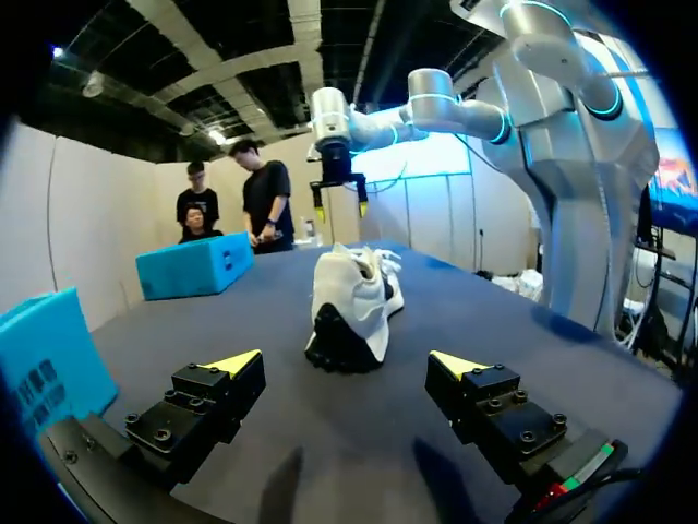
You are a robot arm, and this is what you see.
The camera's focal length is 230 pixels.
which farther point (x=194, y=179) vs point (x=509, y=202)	point (x=509, y=202)
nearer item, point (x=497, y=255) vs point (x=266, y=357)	point (x=266, y=357)
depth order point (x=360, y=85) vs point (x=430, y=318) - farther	point (x=360, y=85)
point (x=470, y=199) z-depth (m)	2.25
